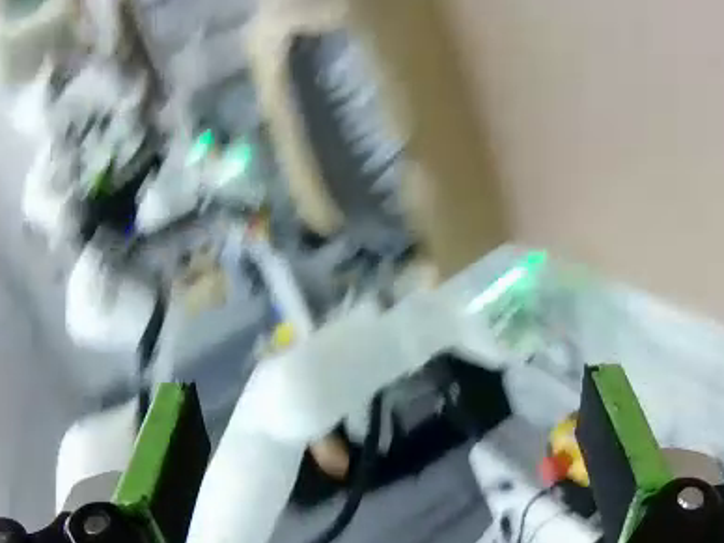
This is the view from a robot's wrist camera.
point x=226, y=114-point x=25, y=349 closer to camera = point x=226, y=114
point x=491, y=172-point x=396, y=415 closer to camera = point x=491, y=172
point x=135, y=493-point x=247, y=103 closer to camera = point x=135, y=493
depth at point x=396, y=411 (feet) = 10.0
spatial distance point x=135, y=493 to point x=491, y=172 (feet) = 1.6
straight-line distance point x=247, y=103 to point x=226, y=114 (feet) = 0.3
